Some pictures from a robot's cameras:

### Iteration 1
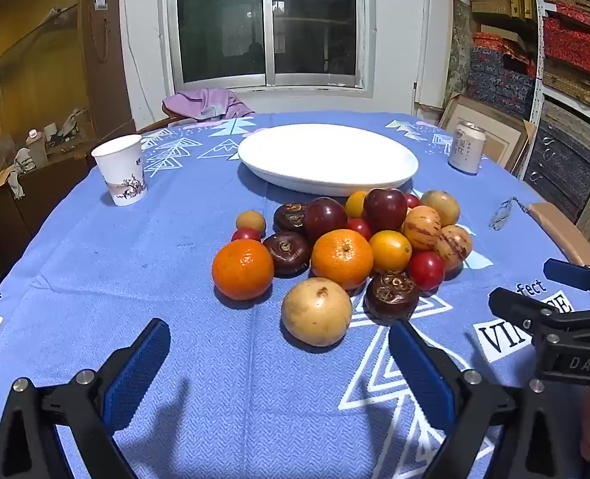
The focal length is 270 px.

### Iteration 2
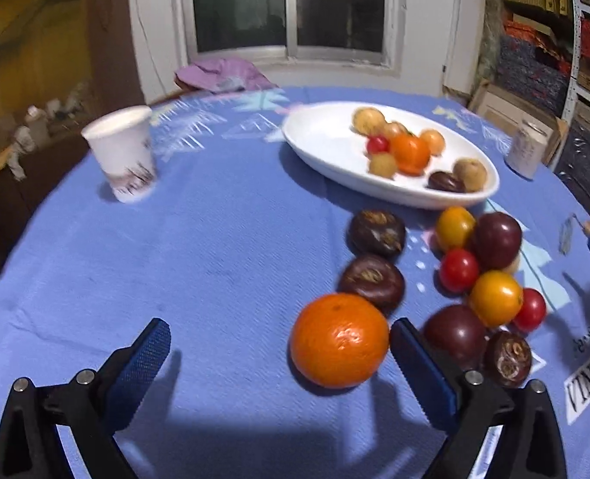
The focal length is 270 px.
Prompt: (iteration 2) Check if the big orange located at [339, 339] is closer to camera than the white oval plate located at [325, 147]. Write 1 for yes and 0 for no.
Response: 1

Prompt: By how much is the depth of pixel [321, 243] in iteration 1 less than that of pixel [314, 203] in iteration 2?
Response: 3.2 cm


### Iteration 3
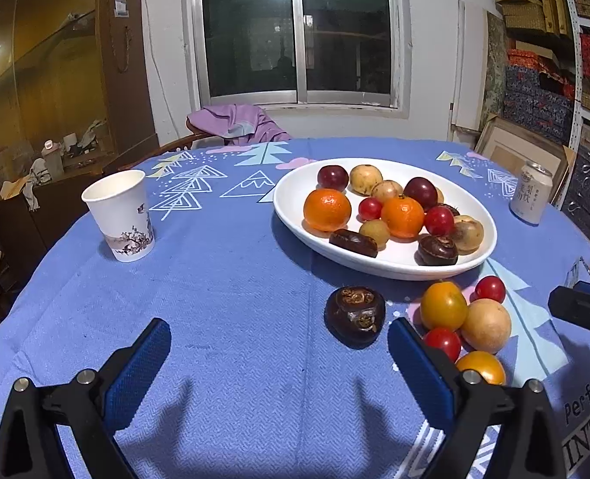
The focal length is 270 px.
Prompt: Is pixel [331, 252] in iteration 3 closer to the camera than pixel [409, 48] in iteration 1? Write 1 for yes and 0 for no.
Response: 1


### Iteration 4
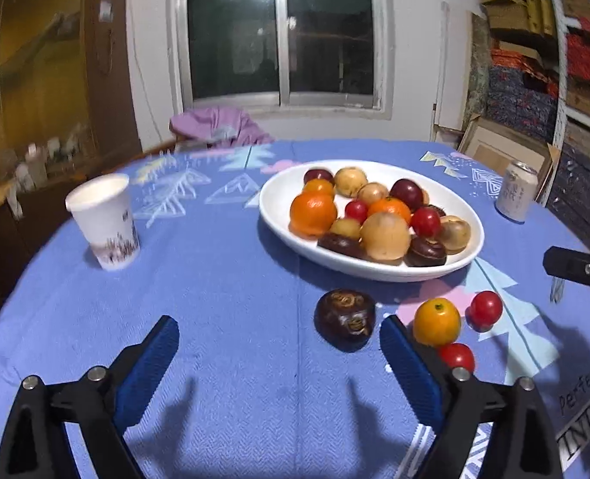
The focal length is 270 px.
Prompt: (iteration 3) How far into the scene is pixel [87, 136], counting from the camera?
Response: 100.8 cm

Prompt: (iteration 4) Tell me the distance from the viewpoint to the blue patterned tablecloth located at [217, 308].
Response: 20.2 cm


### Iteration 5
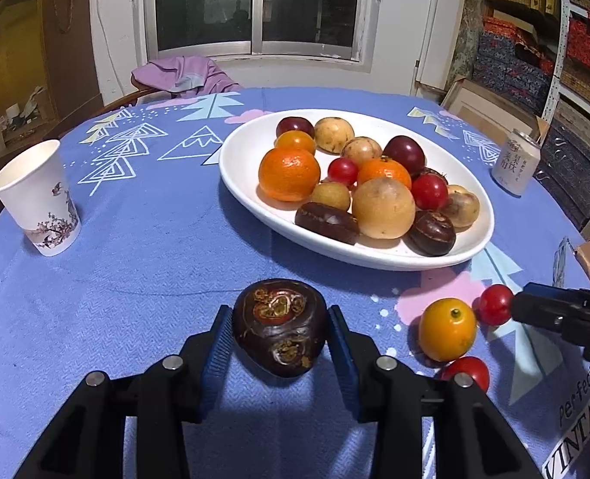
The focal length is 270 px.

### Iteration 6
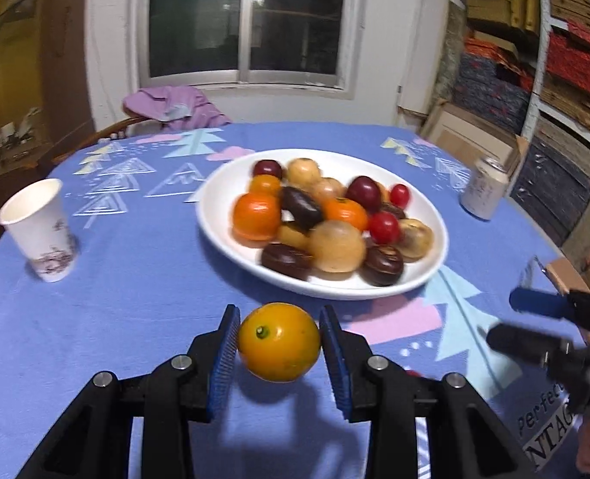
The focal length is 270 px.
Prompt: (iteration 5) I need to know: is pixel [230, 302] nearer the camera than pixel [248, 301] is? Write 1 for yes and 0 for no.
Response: 0

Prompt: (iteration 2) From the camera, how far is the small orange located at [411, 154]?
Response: 24.0 cm

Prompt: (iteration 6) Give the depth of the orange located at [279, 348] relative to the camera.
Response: 9.8 cm

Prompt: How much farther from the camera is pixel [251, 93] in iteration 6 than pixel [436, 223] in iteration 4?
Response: 95.7 cm

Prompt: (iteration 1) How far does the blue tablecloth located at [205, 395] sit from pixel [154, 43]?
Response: 157.6 cm

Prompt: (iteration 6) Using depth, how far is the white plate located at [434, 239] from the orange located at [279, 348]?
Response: 21.2 cm

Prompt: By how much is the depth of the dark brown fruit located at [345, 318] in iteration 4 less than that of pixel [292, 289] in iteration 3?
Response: 4.8 cm

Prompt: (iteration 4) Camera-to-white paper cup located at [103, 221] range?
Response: 20.2 cm

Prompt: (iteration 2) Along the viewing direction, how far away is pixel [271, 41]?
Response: 114.4 cm

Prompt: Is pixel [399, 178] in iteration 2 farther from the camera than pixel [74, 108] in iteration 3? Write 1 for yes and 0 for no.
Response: 0

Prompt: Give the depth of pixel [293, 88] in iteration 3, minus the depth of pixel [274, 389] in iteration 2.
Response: 119.4 cm

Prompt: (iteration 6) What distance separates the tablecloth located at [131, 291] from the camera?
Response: 19.1 cm

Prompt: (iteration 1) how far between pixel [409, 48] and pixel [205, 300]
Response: 170.7 cm

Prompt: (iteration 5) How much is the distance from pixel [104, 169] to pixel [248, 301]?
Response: 27.7 cm

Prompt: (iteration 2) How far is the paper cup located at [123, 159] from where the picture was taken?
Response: 20.2 cm

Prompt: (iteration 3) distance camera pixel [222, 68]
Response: 122.8 cm

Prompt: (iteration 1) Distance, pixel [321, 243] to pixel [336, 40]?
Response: 160.2 cm

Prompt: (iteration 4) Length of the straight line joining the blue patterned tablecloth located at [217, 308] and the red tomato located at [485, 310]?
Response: 21.8 cm

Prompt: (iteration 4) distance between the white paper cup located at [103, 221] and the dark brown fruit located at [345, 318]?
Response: 22.6 cm

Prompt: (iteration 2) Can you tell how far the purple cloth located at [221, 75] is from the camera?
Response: 90.8 cm

